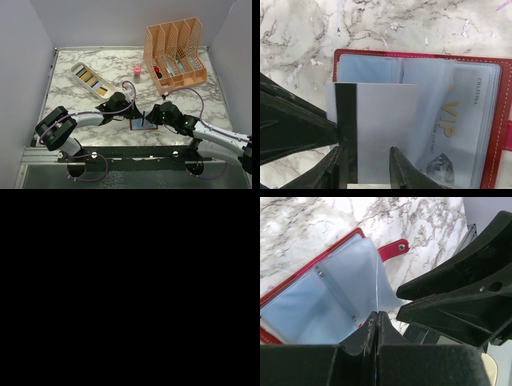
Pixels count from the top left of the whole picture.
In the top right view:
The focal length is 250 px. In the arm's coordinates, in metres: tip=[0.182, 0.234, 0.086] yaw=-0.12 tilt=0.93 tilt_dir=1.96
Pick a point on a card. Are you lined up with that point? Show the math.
Card: pixel (378, 130)
Where the gripper would land if it went straight down: (381, 147)
Offset right in the image ≈ 0.002 m
Offset up in the image ≈ 0.012 m
Image right, in the arm's axes = (cos(yaw), sin(yaw)) = (cos(-0.12), sin(-0.12)) = (0.993, -0.120)
Image up, in the arm's axes = (-sin(yaw), cos(yaw)) = (0.120, 0.993)
Move = offset right * image right + offset up * image up = 0.002 * (0.993, -0.120) + 0.012 * (0.120, 0.993) = (0.003, 0.012) m
New position = tip + move = (0.182, 0.234) + (0.003, 0.012) = (0.185, 0.246) m
Length of the move = sqrt(0.003^2 + 0.012^2) = 0.012 m
Lined up (within 0.02 m)? 0.012 < 0.02, so yes
